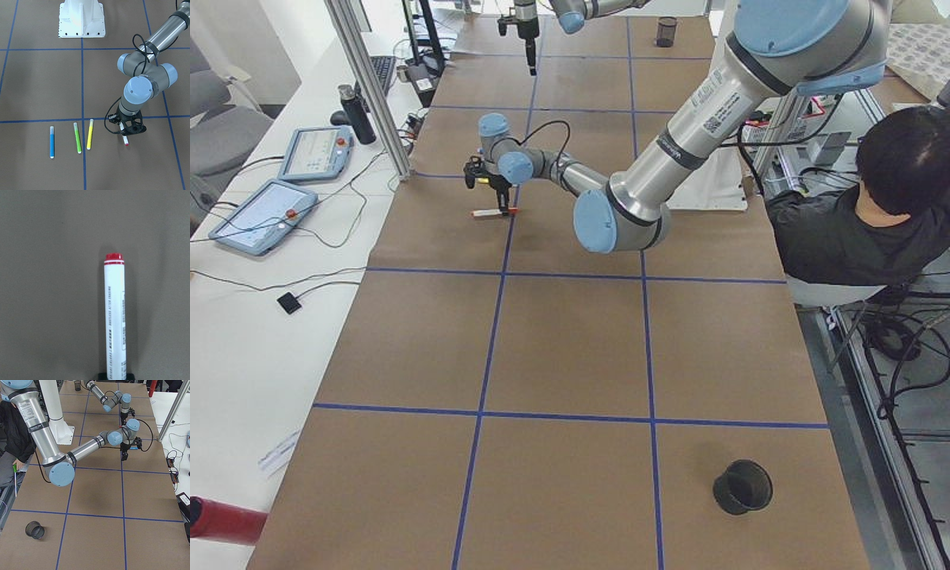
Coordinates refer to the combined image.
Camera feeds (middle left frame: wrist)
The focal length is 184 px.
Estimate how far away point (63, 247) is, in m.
0.153
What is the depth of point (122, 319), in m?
0.134
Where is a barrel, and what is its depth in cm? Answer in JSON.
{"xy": [115, 316], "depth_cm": 13.3}
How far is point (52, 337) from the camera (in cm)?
15.3
